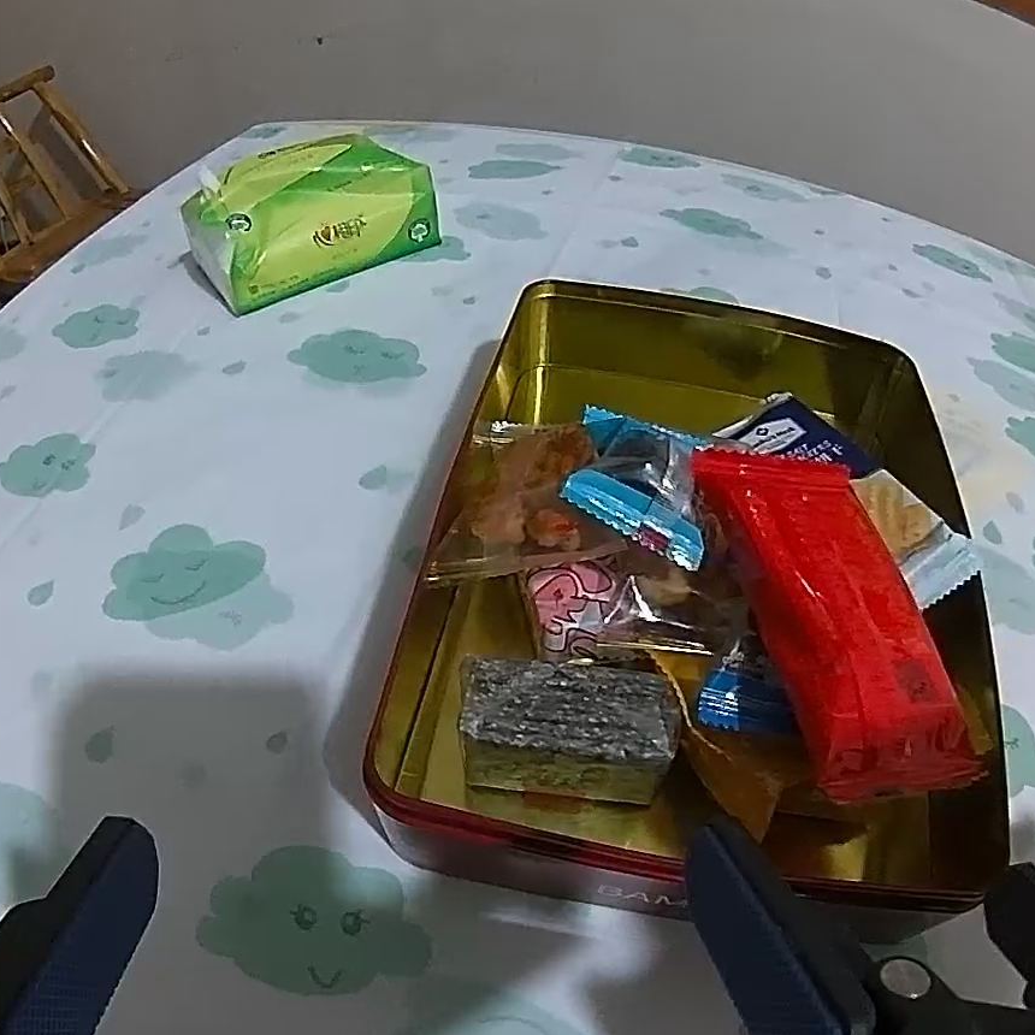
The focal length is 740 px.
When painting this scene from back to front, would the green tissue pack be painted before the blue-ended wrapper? Yes.
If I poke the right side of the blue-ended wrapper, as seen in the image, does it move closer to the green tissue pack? Yes.
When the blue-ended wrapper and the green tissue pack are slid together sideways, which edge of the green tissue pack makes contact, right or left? Right.
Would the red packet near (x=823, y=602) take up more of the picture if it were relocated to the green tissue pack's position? No.
